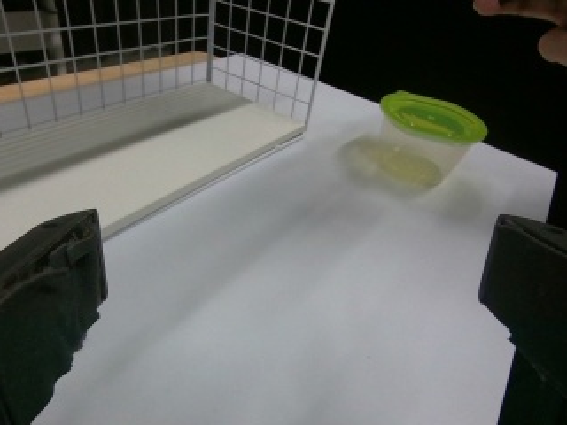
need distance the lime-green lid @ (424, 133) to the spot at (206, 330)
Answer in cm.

roughly 25.9 centimeters

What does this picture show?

A clear container with a bright green lid sits on a white table near a white wire rack, with dark gripper jaws at both sides of the view.

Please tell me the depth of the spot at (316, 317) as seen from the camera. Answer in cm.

roughly 24.4 centimeters

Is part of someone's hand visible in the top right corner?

Yes, some fingers are.

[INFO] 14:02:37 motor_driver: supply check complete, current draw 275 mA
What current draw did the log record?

The log recorded a current draw of 275 mA.

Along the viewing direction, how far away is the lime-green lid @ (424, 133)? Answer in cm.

roughly 35.6 centimeters

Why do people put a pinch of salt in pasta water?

It seasons the pasta as it cooks.

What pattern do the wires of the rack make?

They cross to form a grid of open rectangles.

